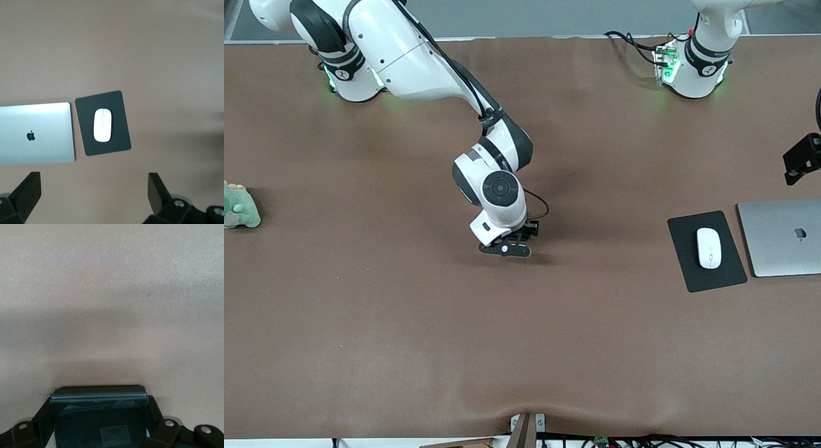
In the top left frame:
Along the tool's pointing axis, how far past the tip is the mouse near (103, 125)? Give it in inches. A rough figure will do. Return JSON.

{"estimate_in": 18}

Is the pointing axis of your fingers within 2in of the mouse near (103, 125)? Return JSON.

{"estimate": true}

